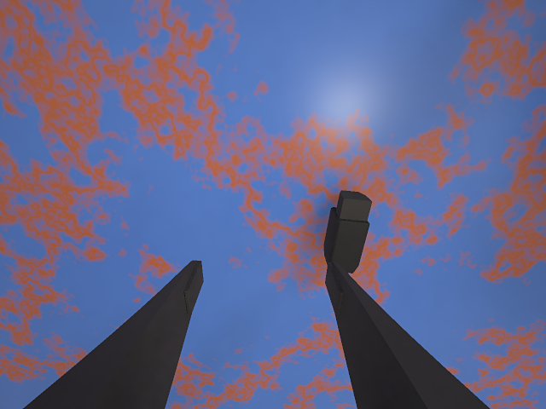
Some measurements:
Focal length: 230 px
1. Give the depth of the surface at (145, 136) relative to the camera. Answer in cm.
12.5 centimeters
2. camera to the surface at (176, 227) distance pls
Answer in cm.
14.4 centimeters
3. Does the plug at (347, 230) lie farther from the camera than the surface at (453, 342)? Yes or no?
no
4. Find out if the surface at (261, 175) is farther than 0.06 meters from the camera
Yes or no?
yes
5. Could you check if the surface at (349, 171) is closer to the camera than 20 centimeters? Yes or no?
yes
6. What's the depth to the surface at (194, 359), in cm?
18.7 centimeters
